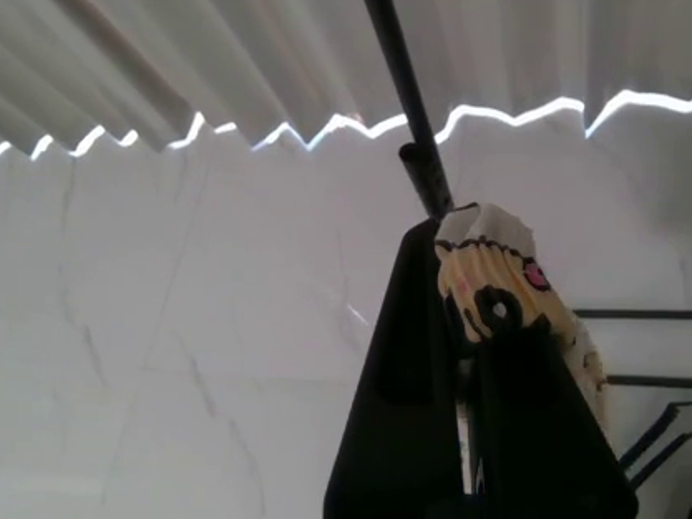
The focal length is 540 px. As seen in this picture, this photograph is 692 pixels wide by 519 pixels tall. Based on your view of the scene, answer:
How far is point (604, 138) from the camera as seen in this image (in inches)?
49.61

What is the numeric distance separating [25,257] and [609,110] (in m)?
1.78

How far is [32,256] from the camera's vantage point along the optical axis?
1.80 metres

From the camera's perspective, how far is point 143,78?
1.54 meters

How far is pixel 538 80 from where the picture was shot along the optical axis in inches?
49.52

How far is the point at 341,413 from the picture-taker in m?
1.23

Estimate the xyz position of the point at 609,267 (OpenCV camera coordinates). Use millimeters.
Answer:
(590, 19, 1156)

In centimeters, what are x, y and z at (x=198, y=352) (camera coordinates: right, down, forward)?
(-38.0, 24.2, 146.0)

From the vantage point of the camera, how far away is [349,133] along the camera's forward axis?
152.9 centimetres

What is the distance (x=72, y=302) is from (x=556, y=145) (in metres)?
1.44

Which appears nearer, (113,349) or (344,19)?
(344,19)

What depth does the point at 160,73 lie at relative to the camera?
149.8 cm

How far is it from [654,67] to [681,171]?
247 mm

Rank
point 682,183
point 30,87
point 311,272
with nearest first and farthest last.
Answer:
point 682,183, point 311,272, point 30,87

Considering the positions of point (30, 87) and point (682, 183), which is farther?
point (30, 87)

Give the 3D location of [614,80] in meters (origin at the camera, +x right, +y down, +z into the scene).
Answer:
(0.628, -0.419, 1.197)

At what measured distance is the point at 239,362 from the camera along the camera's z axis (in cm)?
140.7

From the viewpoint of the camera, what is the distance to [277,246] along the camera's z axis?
1.49 meters

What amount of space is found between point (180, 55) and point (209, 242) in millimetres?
503

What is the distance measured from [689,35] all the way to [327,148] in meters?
0.92

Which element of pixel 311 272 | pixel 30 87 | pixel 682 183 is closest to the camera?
pixel 682 183

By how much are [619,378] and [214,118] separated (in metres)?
1.29

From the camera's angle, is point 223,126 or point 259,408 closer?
point 259,408
